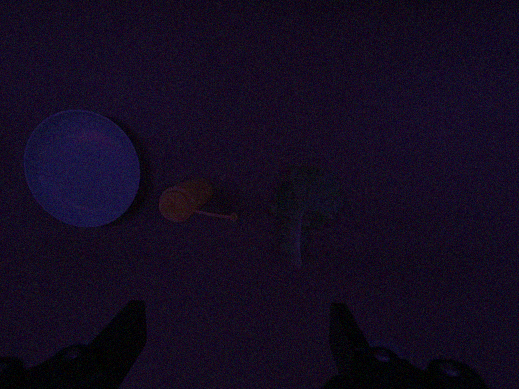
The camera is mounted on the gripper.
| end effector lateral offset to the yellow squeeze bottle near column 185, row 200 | 8.3 cm to the left |
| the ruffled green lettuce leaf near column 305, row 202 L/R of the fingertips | right |
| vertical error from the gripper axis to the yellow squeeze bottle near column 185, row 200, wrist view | 2.7 cm up |
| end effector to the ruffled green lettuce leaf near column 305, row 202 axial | 36.7 cm |
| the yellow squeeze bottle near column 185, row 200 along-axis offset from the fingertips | 24.4 cm |
